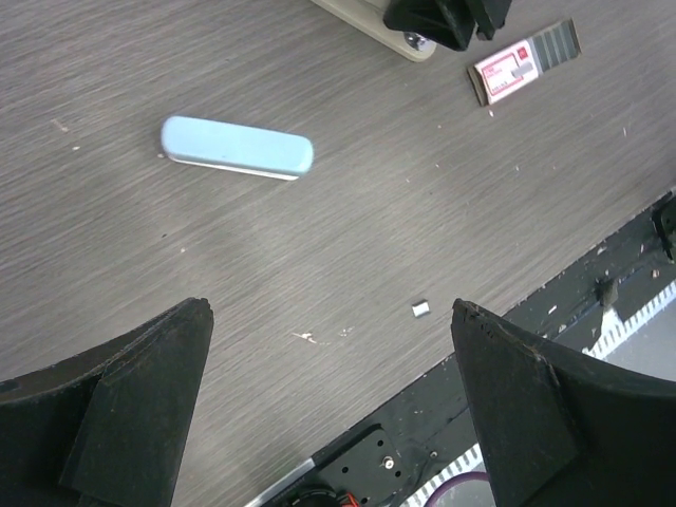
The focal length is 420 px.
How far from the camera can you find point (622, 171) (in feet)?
1.557

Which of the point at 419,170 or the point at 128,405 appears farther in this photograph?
the point at 419,170

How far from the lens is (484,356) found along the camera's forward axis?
11.6 cm

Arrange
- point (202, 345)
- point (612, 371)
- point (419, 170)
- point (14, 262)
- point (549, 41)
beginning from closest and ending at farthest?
point (612, 371) → point (202, 345) → point (14, 262) → point (419, 170) → point (549, 41)

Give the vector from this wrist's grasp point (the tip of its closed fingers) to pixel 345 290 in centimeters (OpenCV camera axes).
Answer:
(1.0, 1.3, 22.3)

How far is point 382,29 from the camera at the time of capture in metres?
0.354

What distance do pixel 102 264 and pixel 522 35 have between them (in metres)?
0.437

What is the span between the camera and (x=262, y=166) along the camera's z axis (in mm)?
291

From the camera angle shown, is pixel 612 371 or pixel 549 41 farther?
pixel 549 41

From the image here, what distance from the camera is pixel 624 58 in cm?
46.0

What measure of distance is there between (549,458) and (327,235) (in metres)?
0.291

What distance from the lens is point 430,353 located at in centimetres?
40.8

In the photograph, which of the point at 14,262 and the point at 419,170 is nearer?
the point at 14,262

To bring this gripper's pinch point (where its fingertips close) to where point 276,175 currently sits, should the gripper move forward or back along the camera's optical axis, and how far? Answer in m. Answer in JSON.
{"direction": "forward", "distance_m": 0.186}

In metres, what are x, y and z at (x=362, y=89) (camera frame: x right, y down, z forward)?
(0.021, -0.145, 0.360)

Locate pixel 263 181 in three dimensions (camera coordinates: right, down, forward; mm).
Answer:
(-62, -61, 339)

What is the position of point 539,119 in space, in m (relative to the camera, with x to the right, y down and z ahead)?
(0.208, -0.141, 0.427)

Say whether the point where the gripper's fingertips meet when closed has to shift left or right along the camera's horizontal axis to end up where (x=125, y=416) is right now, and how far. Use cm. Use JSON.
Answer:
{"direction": "left", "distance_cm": 4.3}

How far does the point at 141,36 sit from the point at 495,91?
0.308m

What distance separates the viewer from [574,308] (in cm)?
46.6

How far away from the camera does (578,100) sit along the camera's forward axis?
17.42 inches

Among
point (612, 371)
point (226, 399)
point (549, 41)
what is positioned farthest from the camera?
point (549, 41)

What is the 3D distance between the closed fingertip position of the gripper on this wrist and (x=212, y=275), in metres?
0.207

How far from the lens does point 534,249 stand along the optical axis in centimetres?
44.0

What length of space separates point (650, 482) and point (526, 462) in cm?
3.5

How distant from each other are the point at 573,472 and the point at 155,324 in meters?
0.103

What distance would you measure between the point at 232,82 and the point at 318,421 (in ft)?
0.977
